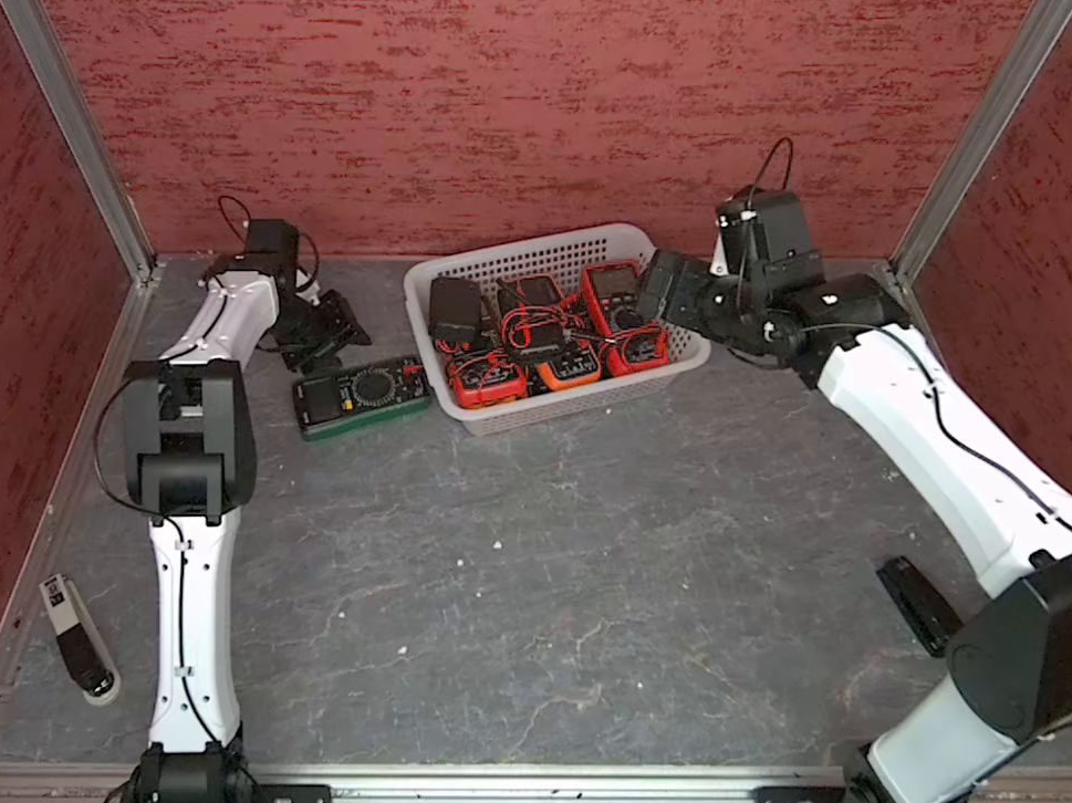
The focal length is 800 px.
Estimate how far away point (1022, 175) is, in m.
1.016
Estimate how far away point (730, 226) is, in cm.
64.2
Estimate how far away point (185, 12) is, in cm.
95.8
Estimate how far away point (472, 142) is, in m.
1.101
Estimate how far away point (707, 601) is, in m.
0.903
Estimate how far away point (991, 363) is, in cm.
107.2
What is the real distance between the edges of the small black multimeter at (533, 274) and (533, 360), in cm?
12.6
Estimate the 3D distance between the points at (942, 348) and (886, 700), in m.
0.566
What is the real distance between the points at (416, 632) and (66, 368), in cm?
59.3
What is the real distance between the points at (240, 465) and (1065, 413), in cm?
91.8
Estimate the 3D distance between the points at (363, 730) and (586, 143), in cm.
76.9
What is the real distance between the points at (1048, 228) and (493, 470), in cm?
73.5
